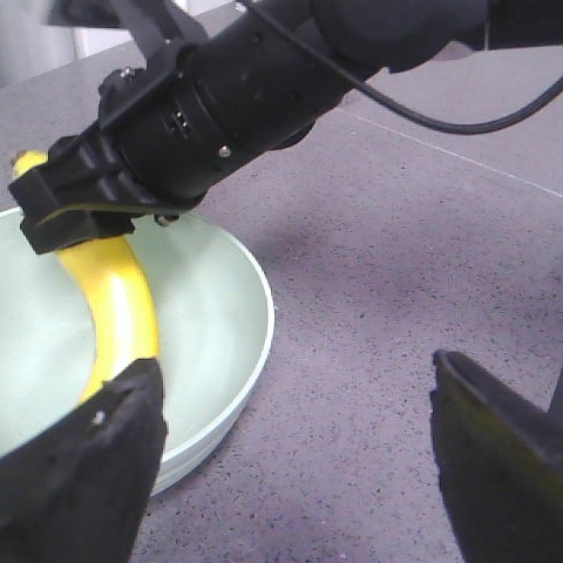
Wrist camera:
**When adding a border on one side to centre the banana at pixel [120, 309], which side gets the border, right or left?**
left

**If I add a logo on one half, which half makes it overlap the banana at pixel [120, 309], right or left?**
left

